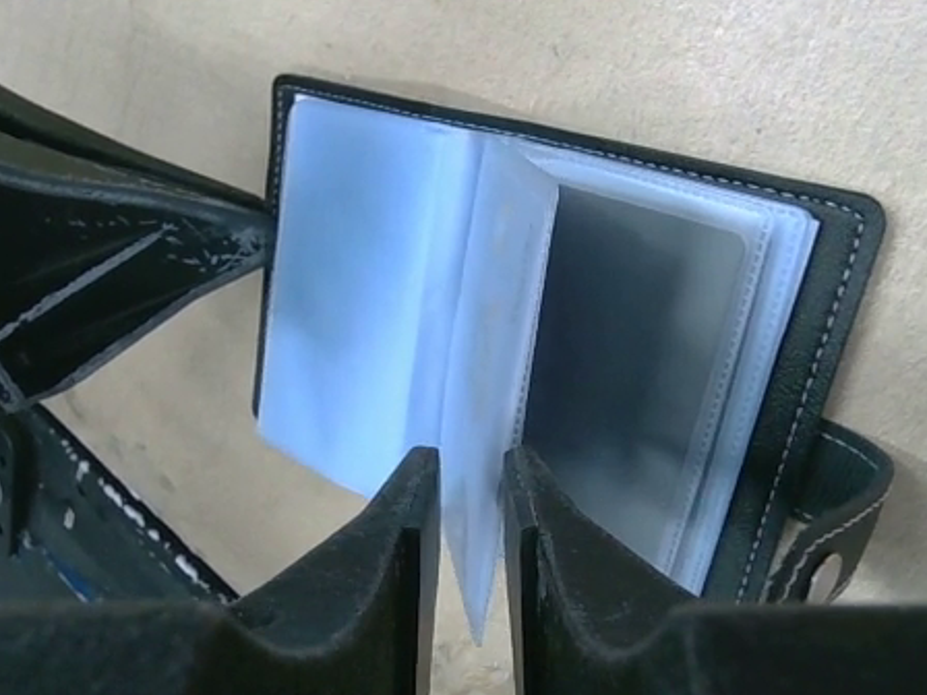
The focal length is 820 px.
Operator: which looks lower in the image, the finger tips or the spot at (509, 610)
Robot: the spot at (509, 610)
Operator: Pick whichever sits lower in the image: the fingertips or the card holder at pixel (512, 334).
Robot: the fingertips
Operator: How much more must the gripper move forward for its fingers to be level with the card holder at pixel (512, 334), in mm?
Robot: 17
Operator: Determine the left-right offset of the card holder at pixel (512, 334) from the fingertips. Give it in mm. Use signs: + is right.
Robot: +8
